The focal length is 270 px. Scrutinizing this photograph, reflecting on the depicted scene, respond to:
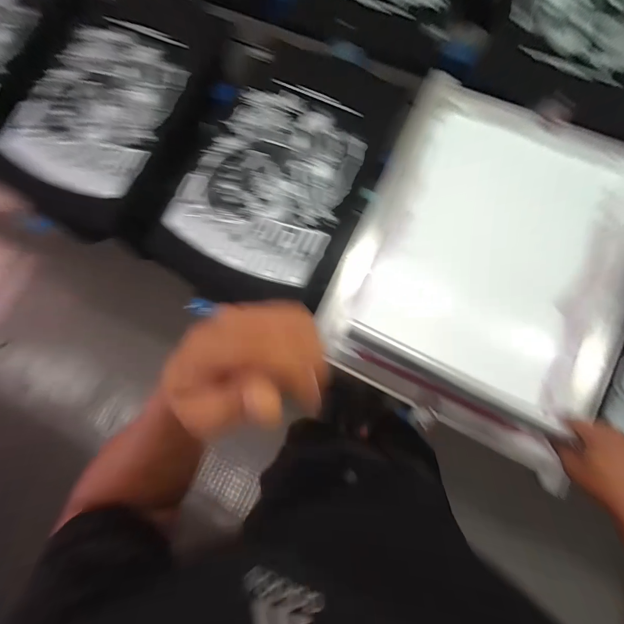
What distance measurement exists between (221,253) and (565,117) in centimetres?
80.1

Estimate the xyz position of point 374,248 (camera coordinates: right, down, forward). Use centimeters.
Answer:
(13.3, -13.8, 57.7)

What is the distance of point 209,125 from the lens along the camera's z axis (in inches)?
32.95

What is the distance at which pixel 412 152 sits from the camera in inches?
24.01

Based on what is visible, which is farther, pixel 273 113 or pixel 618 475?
pixel 273 113

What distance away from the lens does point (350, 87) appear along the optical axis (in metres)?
0.843

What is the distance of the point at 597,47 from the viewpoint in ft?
2.025

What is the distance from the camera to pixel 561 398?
53.3cm

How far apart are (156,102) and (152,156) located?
125 millimetres

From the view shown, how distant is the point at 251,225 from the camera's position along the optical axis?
2.042ft

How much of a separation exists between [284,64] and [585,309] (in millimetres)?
1013

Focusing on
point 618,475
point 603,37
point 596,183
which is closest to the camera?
point 618,475

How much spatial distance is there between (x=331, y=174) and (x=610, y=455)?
0.673 m

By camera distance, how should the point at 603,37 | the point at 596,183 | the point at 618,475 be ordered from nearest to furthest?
the point at 618,475 < the point at 596,183 < the point at 603,37

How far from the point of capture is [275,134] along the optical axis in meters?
0.646

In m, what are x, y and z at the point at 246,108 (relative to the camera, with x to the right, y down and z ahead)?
(-0.158, -0.494, 0.652)

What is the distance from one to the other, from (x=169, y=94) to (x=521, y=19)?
2.884 ft

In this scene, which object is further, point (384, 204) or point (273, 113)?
point (273, 113)

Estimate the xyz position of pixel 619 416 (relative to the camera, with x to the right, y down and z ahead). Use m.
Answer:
(0.590, 0.200, 0.520)

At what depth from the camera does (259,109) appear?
2.148ft

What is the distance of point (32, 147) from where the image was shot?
0.628 metres

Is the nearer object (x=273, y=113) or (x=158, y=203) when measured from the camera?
(x=273, y=113)

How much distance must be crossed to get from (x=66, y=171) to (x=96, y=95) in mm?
216
